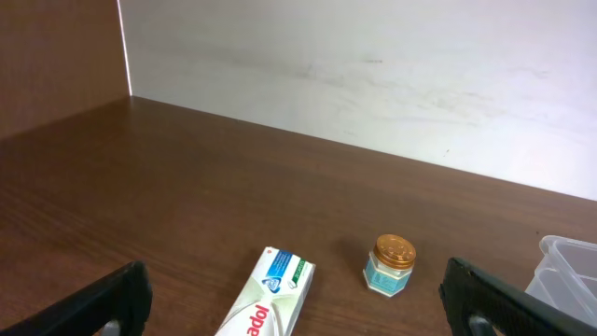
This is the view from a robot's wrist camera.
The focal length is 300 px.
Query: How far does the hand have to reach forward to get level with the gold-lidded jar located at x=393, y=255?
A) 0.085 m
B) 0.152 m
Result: B)
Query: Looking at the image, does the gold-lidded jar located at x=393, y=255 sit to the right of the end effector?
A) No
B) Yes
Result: B)
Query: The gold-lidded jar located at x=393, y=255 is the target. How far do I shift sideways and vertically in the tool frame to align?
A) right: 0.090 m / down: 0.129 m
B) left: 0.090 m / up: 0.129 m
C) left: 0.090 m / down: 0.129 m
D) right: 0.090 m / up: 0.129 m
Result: A)
